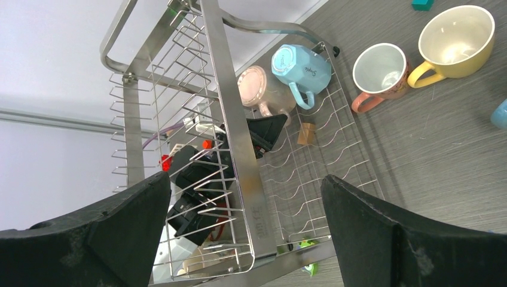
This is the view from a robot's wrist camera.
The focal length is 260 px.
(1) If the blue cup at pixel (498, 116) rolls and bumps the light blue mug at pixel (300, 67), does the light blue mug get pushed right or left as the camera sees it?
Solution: left
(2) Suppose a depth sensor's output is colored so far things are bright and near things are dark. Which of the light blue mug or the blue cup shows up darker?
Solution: the blue cup
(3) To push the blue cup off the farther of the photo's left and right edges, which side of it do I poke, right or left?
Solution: right
